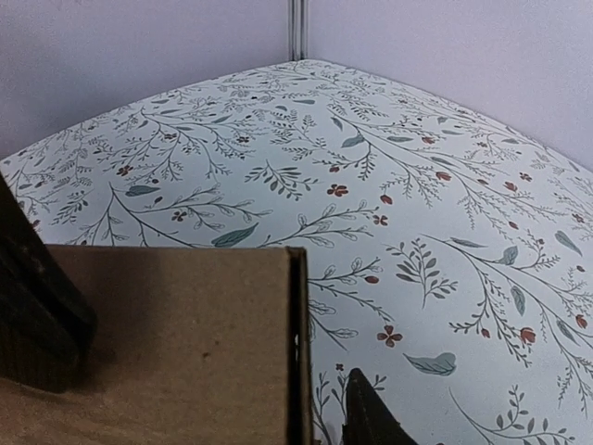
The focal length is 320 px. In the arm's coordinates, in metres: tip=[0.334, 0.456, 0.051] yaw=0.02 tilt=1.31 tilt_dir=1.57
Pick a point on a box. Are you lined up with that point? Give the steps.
Box: at (198, 359)
Going straight down, the gripper lands at: (301, 383)
Offset right in the picture ≈ -0.019 m
Offset up in the picture ≈ -0.019 m, ignoring height (the point only appears above the landing spot because of the viewpoint)
Picture right, in the arm's axes = (cos(yaw), sin(yaw)) = (cos(0.02), sin(0.02)) = (1.000, 0.020)
Picture up, in the arm's axes = (-sin(yaw), cos(yaw)) = (-0.020, 1.000)
Move = offset right × picture right + offset up × picture up = -0.019 × (1.000, 0.020) + (-0.019) × (-0.020, 1.000) = (-0.019, -0.019) m
Target = tip + move = (0.334, 0.456) + (-0.019, -0.019) = (0.315, 0.437) m
Length of the move = √((-0.019)² + (-0.019)²) = 0.027 m
Lined up (within 0.02 m)? 0.027 ≥ 0.02, so no
